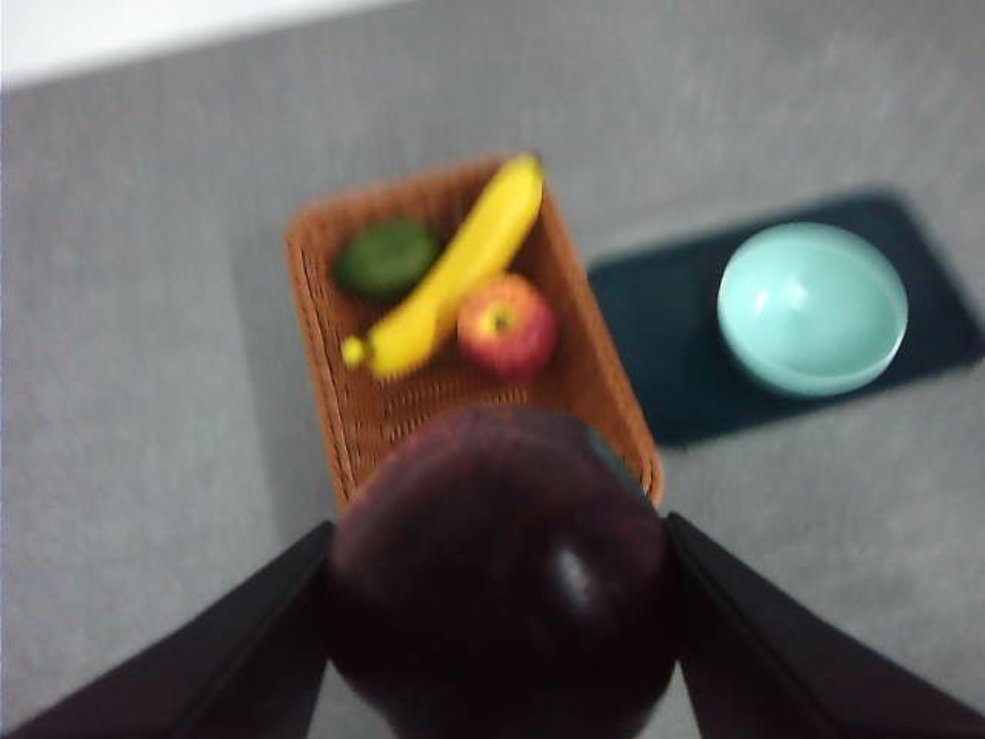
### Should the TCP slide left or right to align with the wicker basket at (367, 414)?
left

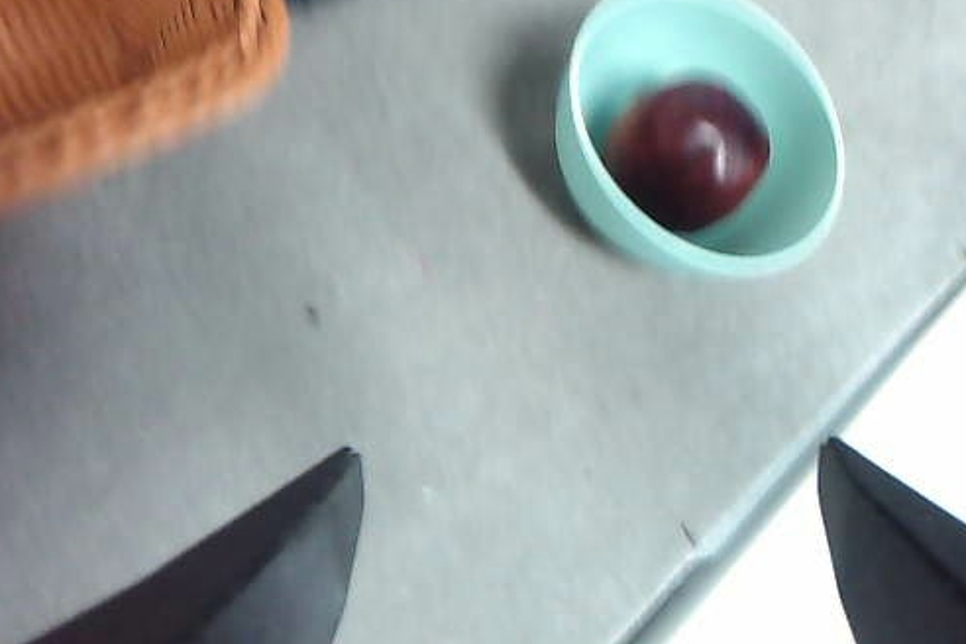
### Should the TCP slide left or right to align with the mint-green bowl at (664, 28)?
right

